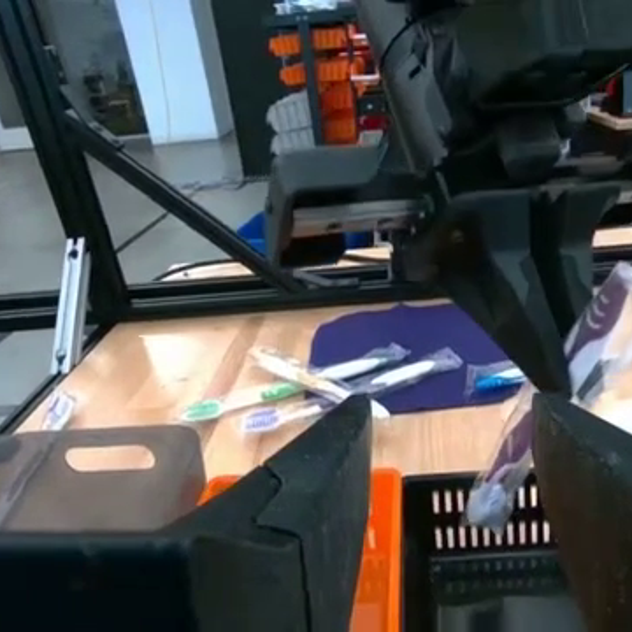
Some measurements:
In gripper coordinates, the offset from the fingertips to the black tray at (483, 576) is 1.6 inches right, 7.6 inches down and 6.0 inches forward.
